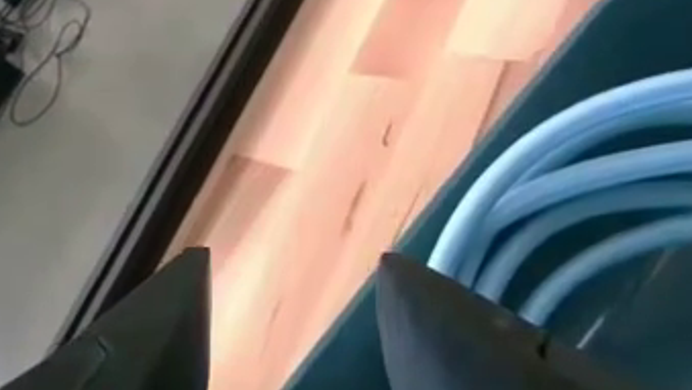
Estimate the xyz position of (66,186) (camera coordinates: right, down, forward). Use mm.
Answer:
(-854, -23, 1914)

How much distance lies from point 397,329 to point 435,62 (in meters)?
0.21

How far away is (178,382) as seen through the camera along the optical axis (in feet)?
0.26

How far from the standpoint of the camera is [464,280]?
162 mm

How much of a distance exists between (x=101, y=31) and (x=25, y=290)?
3.215ft

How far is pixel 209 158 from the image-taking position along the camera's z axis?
1.086 ft

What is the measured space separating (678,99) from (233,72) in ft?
0.75

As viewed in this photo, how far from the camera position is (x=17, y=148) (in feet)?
7.09

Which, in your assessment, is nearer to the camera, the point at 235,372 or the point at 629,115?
the point at 629,115

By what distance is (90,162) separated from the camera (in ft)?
6.27

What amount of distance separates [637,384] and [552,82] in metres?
0.11

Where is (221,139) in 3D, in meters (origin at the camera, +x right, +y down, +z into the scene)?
(-0.064, -0.028, 0.333)

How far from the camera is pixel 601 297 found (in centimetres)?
20.9

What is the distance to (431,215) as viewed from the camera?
16.4 centimetres

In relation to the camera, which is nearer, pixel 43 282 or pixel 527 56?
pixel 527 56

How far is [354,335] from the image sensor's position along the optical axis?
167 millimetres

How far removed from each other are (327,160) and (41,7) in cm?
274.4

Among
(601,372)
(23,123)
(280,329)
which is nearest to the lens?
(601,372)

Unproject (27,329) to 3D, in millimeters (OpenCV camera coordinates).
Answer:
(-866, 370, 1702)

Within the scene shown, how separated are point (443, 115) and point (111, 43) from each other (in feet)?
6.97

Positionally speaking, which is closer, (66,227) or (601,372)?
(601,372)

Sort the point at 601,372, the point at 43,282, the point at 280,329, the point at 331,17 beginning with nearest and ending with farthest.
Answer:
the point at 601,372 < the point at 280,329 < the point at 331,17 < the point at 43,282

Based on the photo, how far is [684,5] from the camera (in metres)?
0.17
